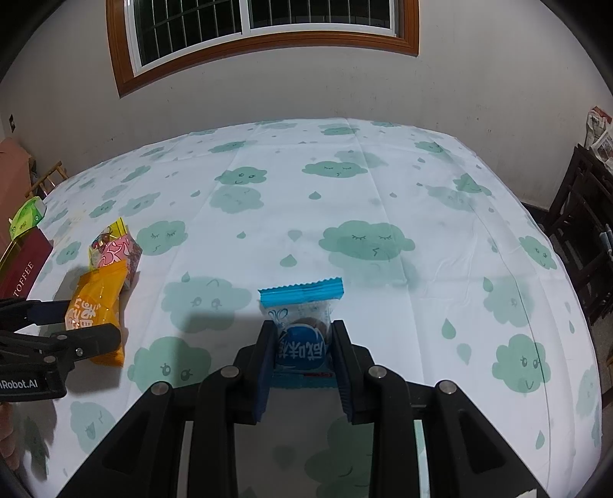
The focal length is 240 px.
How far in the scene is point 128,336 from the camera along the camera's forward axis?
130 mm

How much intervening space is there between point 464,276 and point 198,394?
7.16 inches

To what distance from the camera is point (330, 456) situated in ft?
0.279

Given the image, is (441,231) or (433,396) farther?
(441,231)

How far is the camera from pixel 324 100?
2.870 ft

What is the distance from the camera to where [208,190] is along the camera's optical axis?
0.243 meters

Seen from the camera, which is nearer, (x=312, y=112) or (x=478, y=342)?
(x=478, y=342)

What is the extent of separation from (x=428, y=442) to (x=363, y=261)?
0.126m

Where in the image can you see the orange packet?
[98, 303]

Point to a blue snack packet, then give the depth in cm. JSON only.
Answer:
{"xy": [303, 326], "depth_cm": 10.4}

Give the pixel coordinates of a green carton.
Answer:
(27, 217)

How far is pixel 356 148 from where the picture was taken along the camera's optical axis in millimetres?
299

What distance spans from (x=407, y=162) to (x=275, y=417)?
311 millimetres

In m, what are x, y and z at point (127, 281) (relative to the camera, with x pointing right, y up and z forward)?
(-0.142, -0.013, 0.154)

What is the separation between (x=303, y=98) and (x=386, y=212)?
97.8 centimetres

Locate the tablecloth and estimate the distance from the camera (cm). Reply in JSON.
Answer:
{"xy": [345, 192], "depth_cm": 22.2}

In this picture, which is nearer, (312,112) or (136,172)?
(136,172)

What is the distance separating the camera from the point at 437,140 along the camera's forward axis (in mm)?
341

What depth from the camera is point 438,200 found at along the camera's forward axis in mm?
211

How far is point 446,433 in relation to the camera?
4.4cm

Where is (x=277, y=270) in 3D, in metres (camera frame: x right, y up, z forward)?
(-0.017, -0.004, 0.162)
